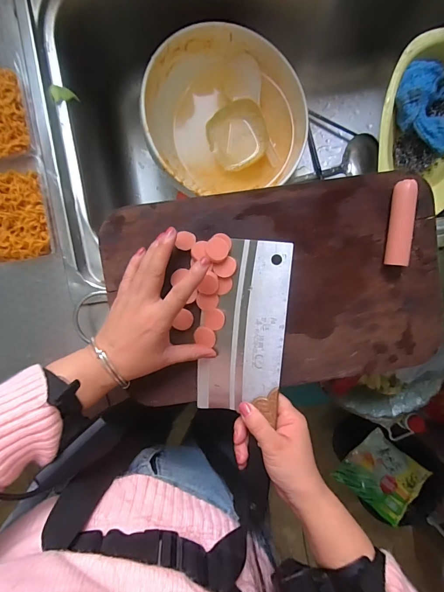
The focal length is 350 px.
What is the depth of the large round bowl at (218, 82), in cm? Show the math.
Edge pixels: (221, 22), (221, 194)
Actual span ~ 25.3 cm
Apparent span = 194 - 22 = 172 px
Depth = focal length * actual span / apparent span = 350 * 25.3 / 172 = 51.5 cm
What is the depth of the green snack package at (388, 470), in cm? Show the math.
Edge pixels: (351, 450), (412, 502)
Actual span ~ 21.5 cm
Apparent span = sqrt((412 - 351)**2 + (502 - 450)**2) = 80 px
Depth = focal length * actual span / apparent span = 350 * 21.5 / 80 = 94.1 cm
